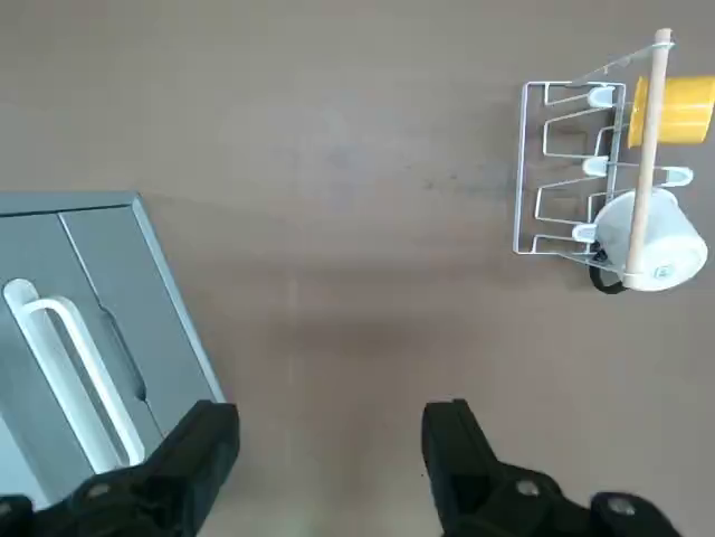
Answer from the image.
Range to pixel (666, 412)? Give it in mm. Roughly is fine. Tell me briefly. 674 millimetres or so.
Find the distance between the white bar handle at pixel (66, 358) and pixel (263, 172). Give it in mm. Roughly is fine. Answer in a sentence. I get 326 millimetres.
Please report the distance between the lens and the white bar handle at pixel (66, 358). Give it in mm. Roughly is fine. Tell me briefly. Roughly 357 millimetres.
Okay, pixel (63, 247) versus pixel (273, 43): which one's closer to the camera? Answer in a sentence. Pixel (63, 247) is closest.
